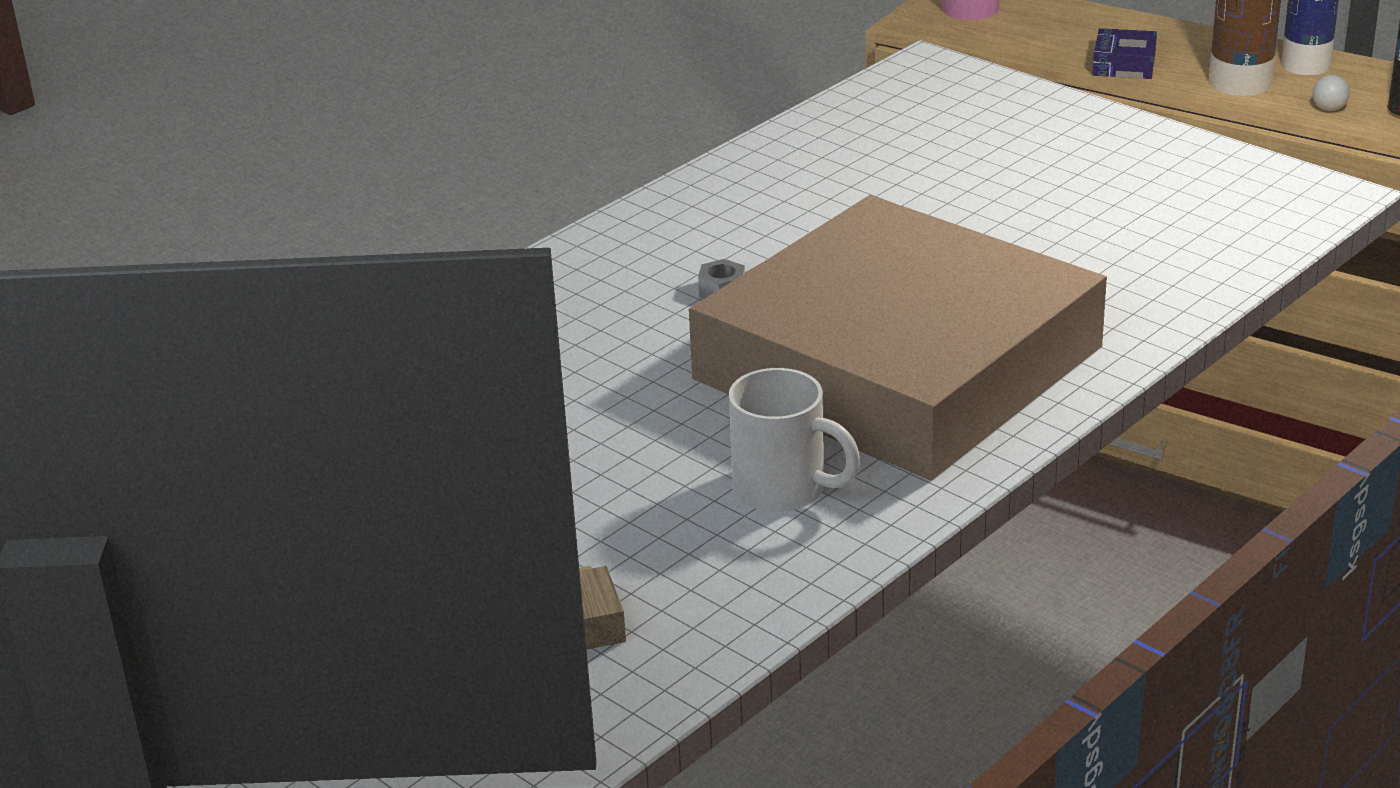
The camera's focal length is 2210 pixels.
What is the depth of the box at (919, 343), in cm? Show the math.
True size ≈ 27.0 cm
Endpoints: (734, 280), (1048, 388)
Apparent size = √((1048 − 734)² + (388 − 280)²) = 332 px
Distance = focal length × true size ÷ apparent size = 2210 × 27.0 ÷ 332 = 179.7 cm
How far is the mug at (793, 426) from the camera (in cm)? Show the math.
True size ≈ 10.5 cm
Endpoints: (791, 369), (797, 508)
Apparent size = √((797 − 791)² + (508 − 369)²) = 139 px
Distance = focal length × true size ÷ apparent size = 2210 × 10.5 ÷ 139 = 166.9 cm
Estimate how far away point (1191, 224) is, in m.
2.00
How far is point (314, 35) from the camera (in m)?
4.34
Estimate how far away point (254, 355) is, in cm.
113.0
